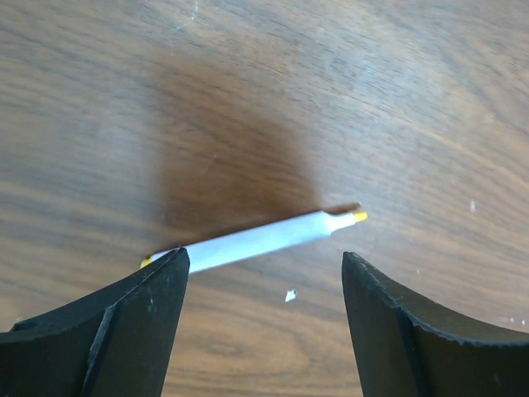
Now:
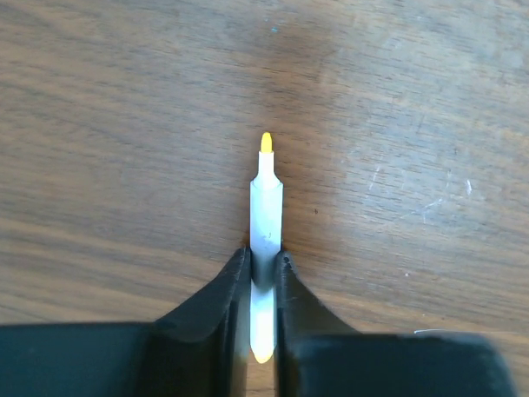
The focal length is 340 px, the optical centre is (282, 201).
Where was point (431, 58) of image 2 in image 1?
[468, 111]
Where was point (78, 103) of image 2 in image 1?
[185, 100]
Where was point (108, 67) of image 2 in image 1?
[223, 74]
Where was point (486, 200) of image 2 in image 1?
[482, 217]
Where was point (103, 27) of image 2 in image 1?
[230, 40]
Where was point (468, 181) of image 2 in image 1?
[473, 202]
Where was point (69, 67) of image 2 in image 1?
[187, 67]
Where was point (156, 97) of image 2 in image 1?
[259, 106]
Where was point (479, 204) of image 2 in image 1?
[477, 220]
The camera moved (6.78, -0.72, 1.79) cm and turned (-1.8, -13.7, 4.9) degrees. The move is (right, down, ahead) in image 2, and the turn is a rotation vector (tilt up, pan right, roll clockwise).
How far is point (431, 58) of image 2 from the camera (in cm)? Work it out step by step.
Same point in image 1: (468, 111)
Lens distortion: small
Without the rotation = (468, 111) rotated by (1.8, 13.7, -4.9) degrees = (584, 59)
Parallax in x = 584 − 431 = 153 px
Pixels from centre = 584 − 282 = 302 px
Depth = (focal length × move right − pixels from centre × move ahead) / parallax = (340 × 6.78 − 302 × 1.79) / 153 = (2305.2 − 540.58) / 153 = 1764.62 / 153 = 11.5 cm
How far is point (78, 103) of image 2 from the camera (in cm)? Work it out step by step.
Same point in image 1: (185, 100)
Lens distortion: small
Without the rotation = (185, 100) rotated by (1.8, 13.7, -4.9) degrees = (260, 98)
Parallax in x = 260 − 78 = 182 px
Pixels from centre = 260 − 282 = -22 px
Depth = (focal length × move right − pixels from centre × move ahead) / parallax = (340 × 6.78 − (-22) × 1.79) / 182 = (2305.2 − (-39.38)) / 182 = 2344.58 / 182 = 12.9 cm
